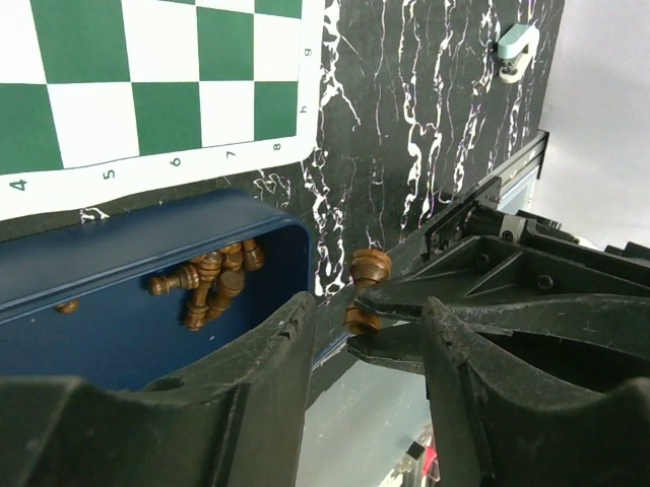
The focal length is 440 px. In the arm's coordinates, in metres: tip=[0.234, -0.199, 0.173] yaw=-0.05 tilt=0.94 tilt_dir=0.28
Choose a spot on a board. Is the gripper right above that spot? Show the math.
Board: pixel (125, 96)
Going straight down, the gripper lands at: (128, 175)
Offset right in the image ≈ 0.011 m
Offset up in the image ≈ 0.038 m
Image right, in the arm's axes = (cos(yaw), sin(yaw)) = (cos(-0.05), sin(-0.05)) = (0.999, -0.050)
Image up, in the arm's axes = (-sin(yaw), cos(yaw)) = (0.050, 0.999)
Move = offset right × image right + offset up × image up = 0.011 × (0.999, -0.050) + 0.038 × (0.050, 0.999) = (0.013, 0.037) m
Target = tip + move = (0.234, -0.199) + (0.013, 0.037) = (0.247, -0.162) m
Length of the move = √(0.013² + 0.037²) = 0.039 m
Lined up (within 0.02 m)? 0.039 ≥ 0.02, so no
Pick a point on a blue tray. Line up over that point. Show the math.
Blue tray: pixel (119, 344)
Going straight down, the gripper lands at: (128, 175)
Offset right in the image ≈ -0.036 m
Offset up in the image ≈ -0.096 m
Image right, in the arm's axes = (cos(yaw), sin(yaw)) = (cos(-0.05), sin(-0.05)) = (0.999, -0.050)
Image up, in the arm's axes = (-sin(yaw), cos(yaw)) = (0.050, 0.999)
Move = offset right × image right + offset up × image up = -0.036 × (0.999, -0.050) + (-0.096) × (0.050, 0.999) = (-0.041, -0.094) m
Target = tip + move = (0.234, -0.199) + (-0.041, -0.094) = (0.193, -0.293) m
Length of the move = √((-0.041)² + (-0.094)²) = 0.103 m
Already lined up (within 0.02 m)? 0.103 ≥ 0.02, so no
